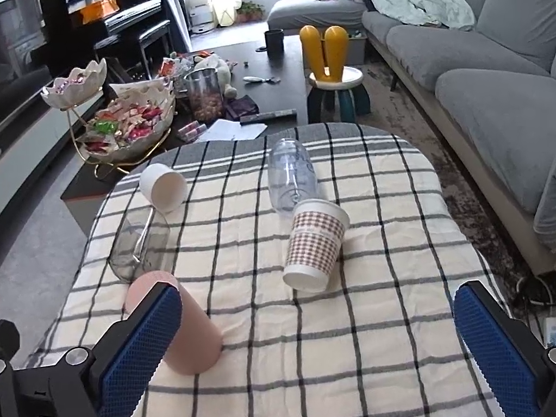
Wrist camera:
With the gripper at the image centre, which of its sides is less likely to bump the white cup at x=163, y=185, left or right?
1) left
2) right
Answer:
2
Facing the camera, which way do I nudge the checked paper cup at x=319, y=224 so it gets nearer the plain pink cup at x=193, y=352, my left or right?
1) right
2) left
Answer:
1
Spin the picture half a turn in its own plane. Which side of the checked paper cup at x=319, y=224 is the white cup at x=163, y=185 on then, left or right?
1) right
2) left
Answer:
1
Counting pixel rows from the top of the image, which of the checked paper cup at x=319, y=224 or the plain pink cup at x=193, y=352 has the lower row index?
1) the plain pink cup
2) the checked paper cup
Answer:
2
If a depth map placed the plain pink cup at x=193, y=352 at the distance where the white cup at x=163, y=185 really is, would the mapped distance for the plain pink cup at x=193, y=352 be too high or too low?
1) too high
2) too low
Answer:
1
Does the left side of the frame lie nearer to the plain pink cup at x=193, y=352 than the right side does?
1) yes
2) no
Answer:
1
